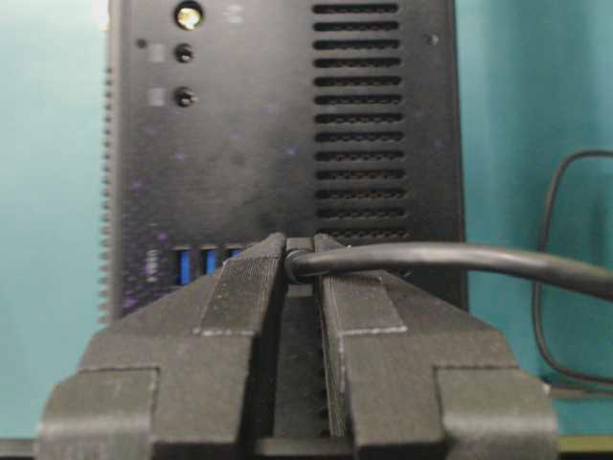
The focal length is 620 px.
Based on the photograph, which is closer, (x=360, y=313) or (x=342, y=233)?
(x=360, y=313)

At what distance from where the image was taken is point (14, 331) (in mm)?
383

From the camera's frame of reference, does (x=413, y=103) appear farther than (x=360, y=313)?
Yes

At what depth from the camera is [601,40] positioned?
0.410 metres

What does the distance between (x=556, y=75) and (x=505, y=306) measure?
0.508 feet

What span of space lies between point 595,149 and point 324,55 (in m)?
0.264

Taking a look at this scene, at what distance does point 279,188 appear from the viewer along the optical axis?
0.203 metres

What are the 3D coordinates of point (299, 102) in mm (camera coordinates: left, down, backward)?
(1, -45, -206)

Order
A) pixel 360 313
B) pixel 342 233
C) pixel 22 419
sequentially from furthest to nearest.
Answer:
pixel 22 419
pixel 342 233
pixel 360 313

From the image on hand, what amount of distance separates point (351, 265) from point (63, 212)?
313 mm

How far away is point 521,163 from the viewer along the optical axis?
40.1 centimetres

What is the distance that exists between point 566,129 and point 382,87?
0.245 meters

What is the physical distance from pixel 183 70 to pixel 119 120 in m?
0.027

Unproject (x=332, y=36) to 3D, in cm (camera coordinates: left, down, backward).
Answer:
(-1.0, -6.8, -20.8)

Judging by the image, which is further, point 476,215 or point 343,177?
point 476,215

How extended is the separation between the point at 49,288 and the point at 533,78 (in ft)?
1.104

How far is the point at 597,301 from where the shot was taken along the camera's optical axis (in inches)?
15.40

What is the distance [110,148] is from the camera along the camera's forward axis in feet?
0.670

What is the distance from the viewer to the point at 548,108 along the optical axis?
40.4 cm

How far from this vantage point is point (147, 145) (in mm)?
204

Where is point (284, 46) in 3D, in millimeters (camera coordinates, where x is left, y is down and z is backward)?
(6, -64, -208)

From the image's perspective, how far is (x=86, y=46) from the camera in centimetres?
40.1

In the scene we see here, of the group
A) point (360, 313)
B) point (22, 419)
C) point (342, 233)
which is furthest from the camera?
point (22, 419)
